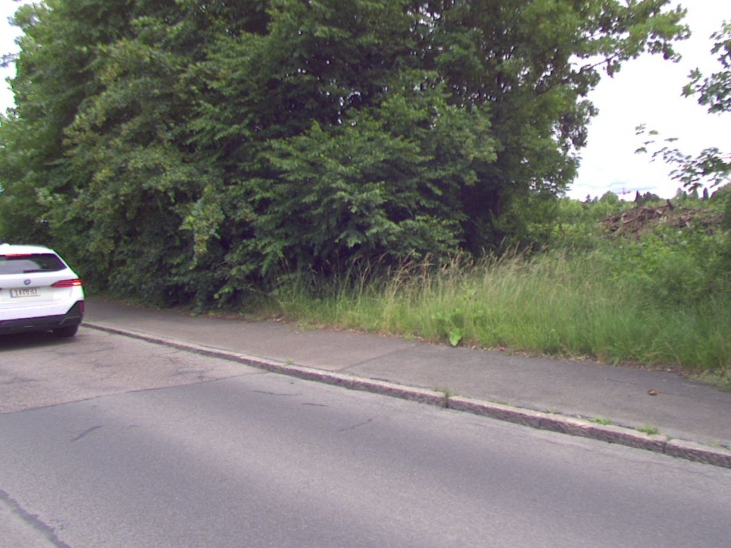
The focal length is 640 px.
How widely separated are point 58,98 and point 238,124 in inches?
248

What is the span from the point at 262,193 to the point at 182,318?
9.32 feet

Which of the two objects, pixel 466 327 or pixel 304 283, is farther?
pixel 304 283

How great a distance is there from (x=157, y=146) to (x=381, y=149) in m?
4.65

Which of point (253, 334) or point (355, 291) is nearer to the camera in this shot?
point (253, 334)

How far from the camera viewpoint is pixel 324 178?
10.3 metres

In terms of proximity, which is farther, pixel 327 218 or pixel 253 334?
pixel 327 218

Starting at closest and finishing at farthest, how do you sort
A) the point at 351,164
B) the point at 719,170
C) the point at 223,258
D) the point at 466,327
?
the point at 719,170 → the point at 466,327 → the point at 351,164 → the point at 223,258

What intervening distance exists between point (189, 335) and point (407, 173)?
4.66m

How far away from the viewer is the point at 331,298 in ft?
37.9

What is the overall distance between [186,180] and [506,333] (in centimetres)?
662

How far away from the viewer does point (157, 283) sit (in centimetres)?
1338

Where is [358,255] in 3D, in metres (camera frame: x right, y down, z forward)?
(-0.12, -0.35, 12.26)

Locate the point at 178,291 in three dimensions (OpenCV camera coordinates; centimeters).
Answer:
(-386, 33, 1372)

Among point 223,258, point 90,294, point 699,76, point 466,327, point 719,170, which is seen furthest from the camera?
point 223,258

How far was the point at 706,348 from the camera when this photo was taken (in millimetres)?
6343

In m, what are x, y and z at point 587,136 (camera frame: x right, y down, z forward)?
(7.01, -4.22, 19.63)

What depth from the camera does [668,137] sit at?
6834 mm

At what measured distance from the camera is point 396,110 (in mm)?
12299

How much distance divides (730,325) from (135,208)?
11584mm

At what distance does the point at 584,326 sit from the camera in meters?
7.25

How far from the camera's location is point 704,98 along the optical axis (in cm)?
736

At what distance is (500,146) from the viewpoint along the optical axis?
1231 centimetres
